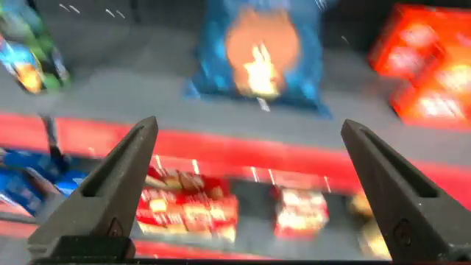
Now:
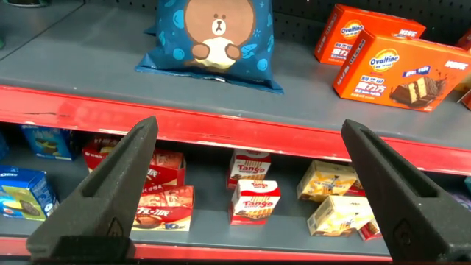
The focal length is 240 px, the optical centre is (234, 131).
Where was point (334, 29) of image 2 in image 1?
[395, 35]
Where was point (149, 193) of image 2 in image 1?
[194, 201]
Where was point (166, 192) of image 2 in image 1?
[210, 200]
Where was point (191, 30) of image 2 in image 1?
[231, 56]
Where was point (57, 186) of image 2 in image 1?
hidden
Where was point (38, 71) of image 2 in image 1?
[97, 103]
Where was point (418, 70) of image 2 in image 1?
out of view
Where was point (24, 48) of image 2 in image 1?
[87, 79]
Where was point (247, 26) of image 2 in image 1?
[289, 49]
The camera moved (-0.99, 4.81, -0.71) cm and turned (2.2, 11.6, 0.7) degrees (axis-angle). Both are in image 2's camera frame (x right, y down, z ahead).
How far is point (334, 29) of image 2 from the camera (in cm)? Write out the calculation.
Same point in image 1: (395, 35)
Lens distortion: small
Without the rotation = (395, 35) rotated by (-2.2, -11.6, -0.7) degrees = (330, 53)
Shift in y = 53 - 29 = 24 px
Pixels from centre = 53 - 131 = -78 px
Depth = (focal length * move down - pixels from centre * move ahead) / shift = (240 * 4.81 - (-78) * (-0.71)) / 24 = (1154.4 - 55.38) / 24 = 1099.02 / 24 = 45.8 cm
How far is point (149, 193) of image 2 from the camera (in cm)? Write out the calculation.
Same point in image 1: (194, 201)
Lens distortion: small
Without the rotation = (194, 201) rotated by (-2.2, -11.6, -0.7) degrees = (142, 216)
Shift in y = 216 - 193 = 23 px
Pixels from centre = 216 - 131 = 85 px
Depth = (focal length * move down - pixels from centre * move ahead) / shift = (240 * 4.81 - 85 * (-0.71)) / 23 = (1154.4 - (-60.35)) / 23 = 1214.75 / 23 = 52.8 cm
